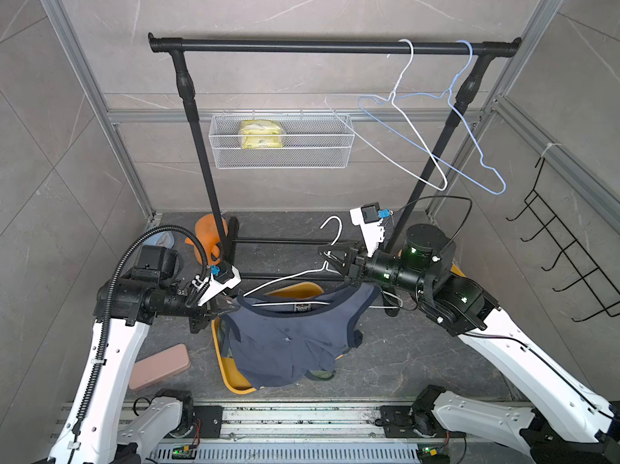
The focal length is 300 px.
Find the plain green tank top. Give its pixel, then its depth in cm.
(322, 373), 76.5 cm
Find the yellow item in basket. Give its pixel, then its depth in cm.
(256, 134), 88.7 cm
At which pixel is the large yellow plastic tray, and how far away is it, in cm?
(236, 380), 81.5 cm
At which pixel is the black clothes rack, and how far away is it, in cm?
(467, 90), 57.7 cm
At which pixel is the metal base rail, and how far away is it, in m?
(250, 434), 0.746 m
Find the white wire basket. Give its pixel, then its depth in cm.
(253, 140), 87.9 cm
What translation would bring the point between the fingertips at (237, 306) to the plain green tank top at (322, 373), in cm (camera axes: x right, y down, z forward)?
20.3, 20.4, 12.4
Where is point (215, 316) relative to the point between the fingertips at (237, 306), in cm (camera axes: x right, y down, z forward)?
-3.0, -0.3, -8.8
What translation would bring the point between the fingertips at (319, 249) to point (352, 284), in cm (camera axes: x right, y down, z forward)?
5.0, 6.0, -7.1
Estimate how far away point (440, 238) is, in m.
0.448
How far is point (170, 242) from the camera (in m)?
1.107
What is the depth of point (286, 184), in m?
1.165
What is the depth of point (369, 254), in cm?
53.2
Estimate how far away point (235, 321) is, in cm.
66.2
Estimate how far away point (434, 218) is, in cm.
128.2
